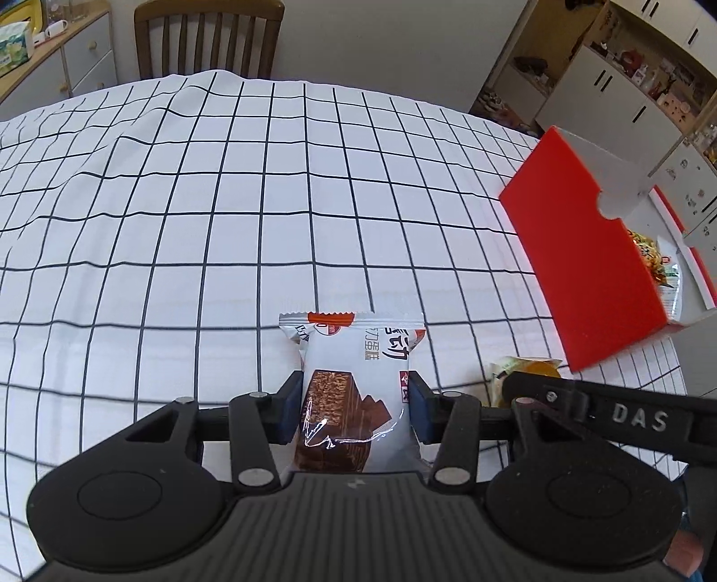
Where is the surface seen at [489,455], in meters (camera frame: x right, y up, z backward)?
(0.090, -0.105, -0.194)

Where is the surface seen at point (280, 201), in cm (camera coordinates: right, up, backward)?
(-6.0, 7.8, -25.5)

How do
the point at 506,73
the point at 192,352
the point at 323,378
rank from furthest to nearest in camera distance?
the point at 506,73 → the point at 192,352 → the point at 323,378

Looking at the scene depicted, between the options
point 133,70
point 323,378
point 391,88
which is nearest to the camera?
point 323,378

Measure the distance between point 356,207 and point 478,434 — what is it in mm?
226

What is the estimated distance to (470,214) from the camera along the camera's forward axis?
307 mm

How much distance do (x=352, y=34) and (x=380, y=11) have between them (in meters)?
0.119

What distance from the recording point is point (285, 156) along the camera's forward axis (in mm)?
282

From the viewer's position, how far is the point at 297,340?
0.516ft

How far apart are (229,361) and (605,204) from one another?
1.617ft

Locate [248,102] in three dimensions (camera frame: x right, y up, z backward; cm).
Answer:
(-11.9, 22.0, -31.5)

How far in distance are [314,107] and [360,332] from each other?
29.7 cm

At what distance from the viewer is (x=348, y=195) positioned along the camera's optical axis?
0.904 feet

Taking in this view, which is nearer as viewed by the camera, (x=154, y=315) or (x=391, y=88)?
(x=154, y=315)

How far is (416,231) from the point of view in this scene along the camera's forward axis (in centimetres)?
27.5

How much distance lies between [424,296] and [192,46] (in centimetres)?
100.5

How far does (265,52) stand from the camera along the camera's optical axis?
0.691m

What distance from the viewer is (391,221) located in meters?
0.273

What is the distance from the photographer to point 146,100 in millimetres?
277

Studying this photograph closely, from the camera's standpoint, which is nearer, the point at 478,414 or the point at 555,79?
the point at 478,414

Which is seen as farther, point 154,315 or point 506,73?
point 506,73

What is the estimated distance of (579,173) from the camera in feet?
0.741

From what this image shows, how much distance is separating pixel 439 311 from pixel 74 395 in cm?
25.8
